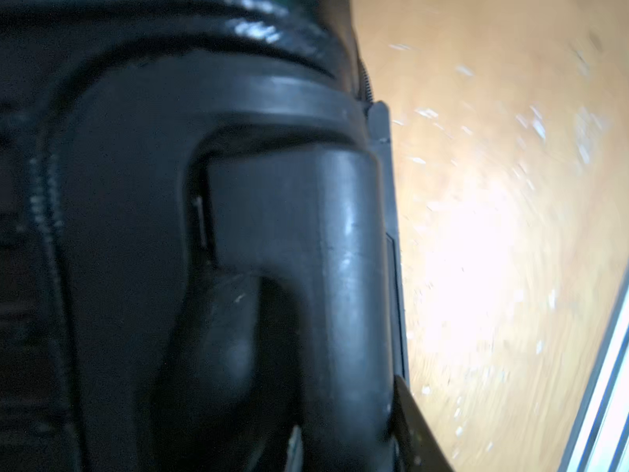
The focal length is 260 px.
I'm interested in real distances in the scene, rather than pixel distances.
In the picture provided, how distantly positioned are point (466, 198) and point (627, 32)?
0.206 metres

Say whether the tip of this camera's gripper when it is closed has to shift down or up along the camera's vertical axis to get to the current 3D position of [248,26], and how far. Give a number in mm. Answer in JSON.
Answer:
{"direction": "up", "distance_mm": 90}

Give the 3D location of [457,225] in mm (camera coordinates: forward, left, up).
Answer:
(246, -141, 9)

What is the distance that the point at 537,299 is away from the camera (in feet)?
0.795

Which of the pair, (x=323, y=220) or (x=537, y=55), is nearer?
(x=323, y=220)

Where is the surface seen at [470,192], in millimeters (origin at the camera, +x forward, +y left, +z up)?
(243, -152, 39)

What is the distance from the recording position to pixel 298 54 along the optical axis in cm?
5.8

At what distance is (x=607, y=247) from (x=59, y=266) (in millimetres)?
386

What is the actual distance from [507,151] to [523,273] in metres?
0.114

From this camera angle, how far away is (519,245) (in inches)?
9.48

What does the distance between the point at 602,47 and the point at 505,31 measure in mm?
93

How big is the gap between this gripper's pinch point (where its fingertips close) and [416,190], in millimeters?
201

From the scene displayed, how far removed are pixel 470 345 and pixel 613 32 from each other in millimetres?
310

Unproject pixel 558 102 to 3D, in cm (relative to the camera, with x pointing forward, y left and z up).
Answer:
(22.9, -23.4, 11.9)

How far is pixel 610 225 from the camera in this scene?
0.230m

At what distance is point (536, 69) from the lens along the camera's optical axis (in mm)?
229

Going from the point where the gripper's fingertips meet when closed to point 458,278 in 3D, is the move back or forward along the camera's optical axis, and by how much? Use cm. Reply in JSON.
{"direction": "forward", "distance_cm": 15.4}

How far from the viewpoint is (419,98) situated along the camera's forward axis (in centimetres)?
24.3

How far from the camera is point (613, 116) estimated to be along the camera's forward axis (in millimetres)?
224

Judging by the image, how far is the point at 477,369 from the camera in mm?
253

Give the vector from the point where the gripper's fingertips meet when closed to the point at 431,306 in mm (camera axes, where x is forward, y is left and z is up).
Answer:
(159, -108, -15)

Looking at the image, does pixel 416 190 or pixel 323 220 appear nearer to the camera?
pixel 323 220

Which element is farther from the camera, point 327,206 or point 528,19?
point 528,19

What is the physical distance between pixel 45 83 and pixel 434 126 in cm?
26.1

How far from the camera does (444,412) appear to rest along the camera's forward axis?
0.260 m
